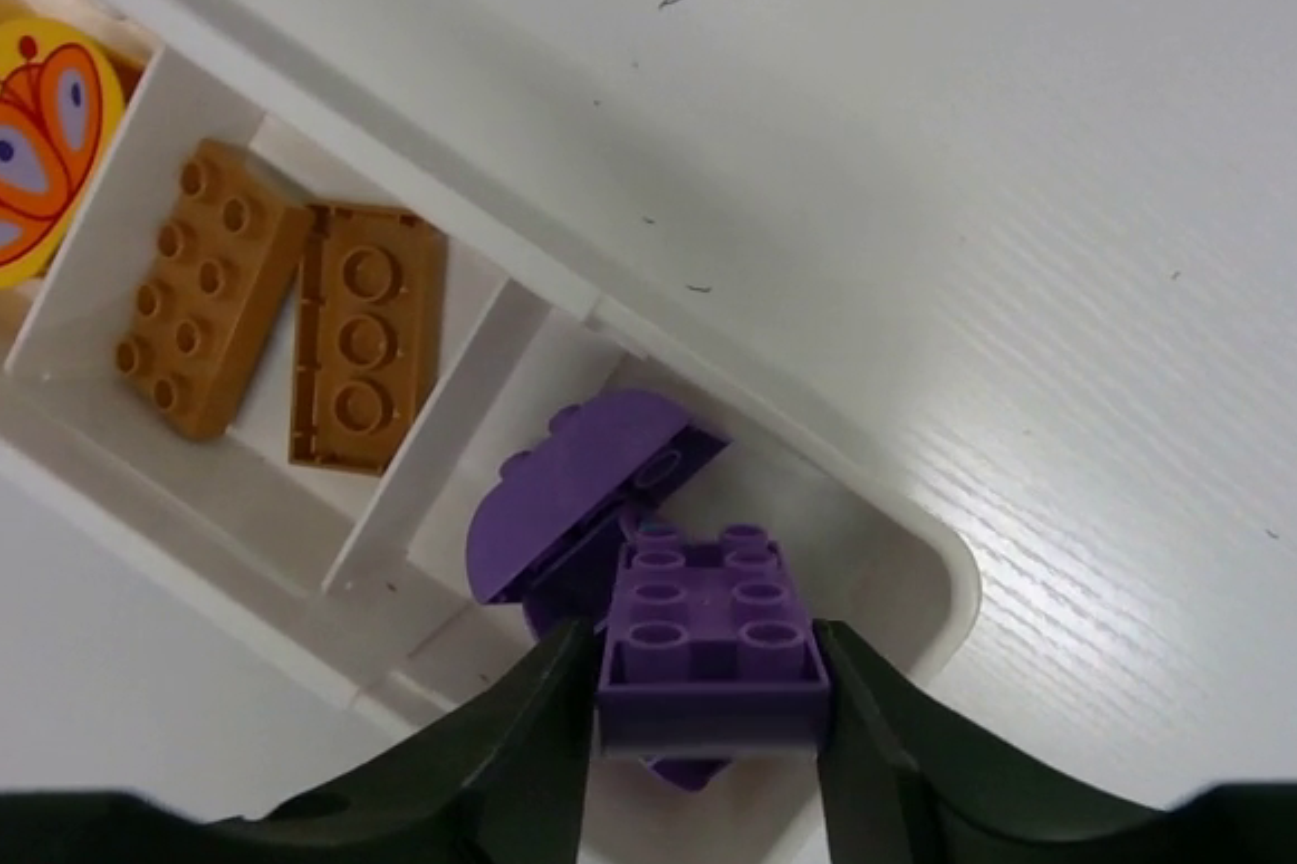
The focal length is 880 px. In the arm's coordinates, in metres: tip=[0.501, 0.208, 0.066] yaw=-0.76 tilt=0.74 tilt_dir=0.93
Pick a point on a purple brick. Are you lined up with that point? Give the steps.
Purple brick: at (706, 608)
Going straight down, the gripper lands at: (700, 633)
Gap right in the image ~ 0.002 m
Gap up in the image ~ 0.006 m
Image right, in the arm's axes = (cos(yaw), sin(yaw)) = (cos(-0.76), sin(-0.76)) = (0.725, -0.689)
Image up, in the arm's axes = (-sin(yaw), cos(yaw)) = (0.689, 0.725)
Move = gap right * image right + gap up * image up = 0.002 * (0.725, -0.689) + 0.006 * (0.689, 0.725) = (0.006, 0.003) m
Target = tip + move = (0.501, 0.208) + (0.006, 0.003) = (0.507, 0.211) m
Length of the move = sqrt(0.006**2 + 0.003**2) = 0.007 m
Lined up (within 0.02 m)? 0.007 < 0.02, so yes
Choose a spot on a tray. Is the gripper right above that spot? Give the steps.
Tray: at (545, 262)
Going straight down, the gripper lands at: (700, 633)
Gap right in the image ~ -0.029 m
Gap up in the image ~ 0.064 m
Image right, in the arm's axes = (cos(yaw), sin(yaw)) = (cos(-0.76), sin(-0.76)) = (0.725, -0.689)
Image up, in the arm's axes = (-sin(yaw), cos(yaw)) = (0.689, 0.725)
Move = gap right * image right + gap up * image up = -0.029 * (0.725, -0.689) + 0.064 * (0.689, 0.725) = (0.023, 0.066) m
Target = tip + move = (0.501, 0.208) + (0.023, 0.066) = (0.524, 0.274) m
Length of the move = sqrt(0.023**2 + 0.066**2) = 0.070 m
Lined up (within 0.02 m)? 0.070 >= 0.02, so no
